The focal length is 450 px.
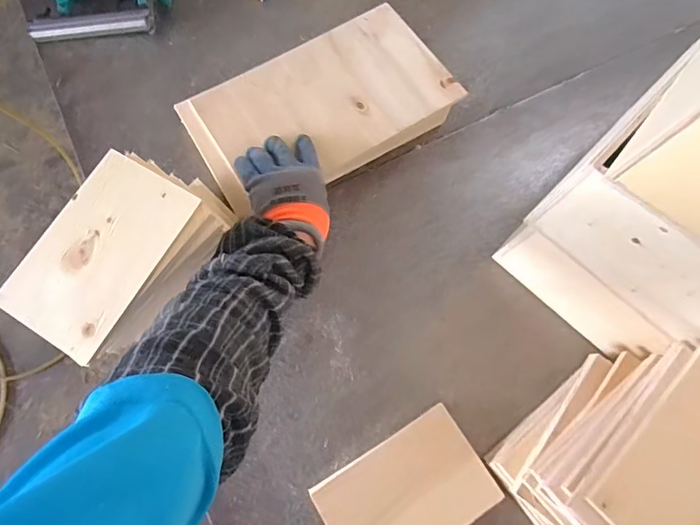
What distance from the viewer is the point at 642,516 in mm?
397

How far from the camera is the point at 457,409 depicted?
0.573 m

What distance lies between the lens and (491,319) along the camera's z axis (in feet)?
1.987

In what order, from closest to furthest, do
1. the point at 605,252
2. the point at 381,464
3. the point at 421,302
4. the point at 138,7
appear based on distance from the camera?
the point at 605,252 < the point at 381,464 < the point at 421,302 < the point at 138,7

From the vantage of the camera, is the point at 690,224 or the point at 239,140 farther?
the point at 239,140

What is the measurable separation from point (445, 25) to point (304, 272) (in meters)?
0.557

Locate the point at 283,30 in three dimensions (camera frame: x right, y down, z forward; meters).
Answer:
(-0.117, -0.403, 0.745)

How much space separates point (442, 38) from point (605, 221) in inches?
18.22

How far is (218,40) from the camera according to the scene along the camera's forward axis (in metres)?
0.716

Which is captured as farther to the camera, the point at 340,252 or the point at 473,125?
the point at 473,125

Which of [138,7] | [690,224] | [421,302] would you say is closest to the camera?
[690,224]

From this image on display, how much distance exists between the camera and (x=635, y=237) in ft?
1.409

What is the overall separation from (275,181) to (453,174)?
28.4 cm

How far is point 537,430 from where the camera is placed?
1.794 ft

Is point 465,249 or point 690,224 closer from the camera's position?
point 690,224

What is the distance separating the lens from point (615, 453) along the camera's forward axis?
0.414m

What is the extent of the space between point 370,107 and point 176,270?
14.10 inches

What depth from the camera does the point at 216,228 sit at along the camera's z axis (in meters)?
0.466

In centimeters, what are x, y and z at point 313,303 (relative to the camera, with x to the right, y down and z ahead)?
(-5.0, 5.4, 59.6)

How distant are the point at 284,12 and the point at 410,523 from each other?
781 millimetres

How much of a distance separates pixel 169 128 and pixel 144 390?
515mm

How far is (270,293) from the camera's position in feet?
1.244

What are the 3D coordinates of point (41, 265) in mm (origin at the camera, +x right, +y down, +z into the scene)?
(-294, 3, 398)
